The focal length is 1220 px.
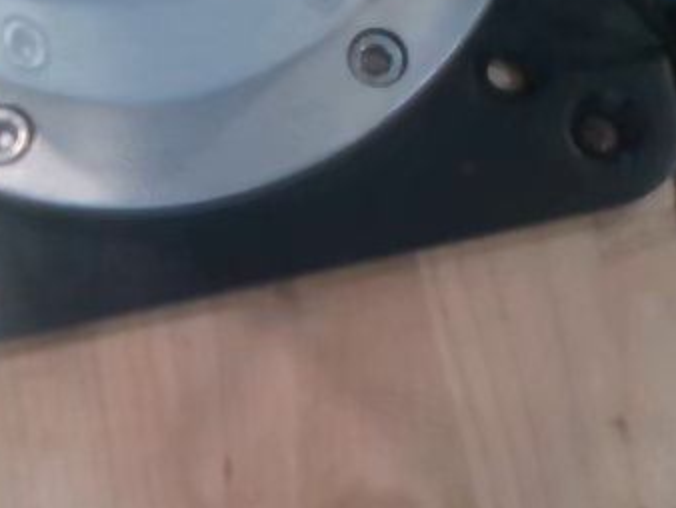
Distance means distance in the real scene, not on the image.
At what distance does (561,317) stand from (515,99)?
0.113ft

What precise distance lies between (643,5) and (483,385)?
0.063 meters

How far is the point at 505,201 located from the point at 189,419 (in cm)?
5.8

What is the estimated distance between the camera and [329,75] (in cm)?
15.1

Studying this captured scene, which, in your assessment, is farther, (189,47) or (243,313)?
(243,313)

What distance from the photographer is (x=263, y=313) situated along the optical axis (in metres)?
0.185

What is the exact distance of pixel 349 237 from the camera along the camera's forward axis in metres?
0.180

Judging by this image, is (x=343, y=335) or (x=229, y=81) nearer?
(x=229, y=81)

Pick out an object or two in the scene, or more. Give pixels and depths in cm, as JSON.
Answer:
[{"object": "black base plate", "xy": [187, 247], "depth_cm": 16.8}]

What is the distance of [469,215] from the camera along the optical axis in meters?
0.184

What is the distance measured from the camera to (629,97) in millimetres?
189

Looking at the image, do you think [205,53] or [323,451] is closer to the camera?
[205,53]

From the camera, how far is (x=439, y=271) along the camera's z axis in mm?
188

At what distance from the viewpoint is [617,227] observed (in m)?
0.191

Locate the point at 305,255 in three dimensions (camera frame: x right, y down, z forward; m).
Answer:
(-0.005, 0.000, 0.179)

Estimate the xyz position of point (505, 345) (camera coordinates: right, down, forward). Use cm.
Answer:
(2.6, 1.4, 18.7)

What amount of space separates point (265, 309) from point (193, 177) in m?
0.030

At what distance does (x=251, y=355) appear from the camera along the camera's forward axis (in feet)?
0.606
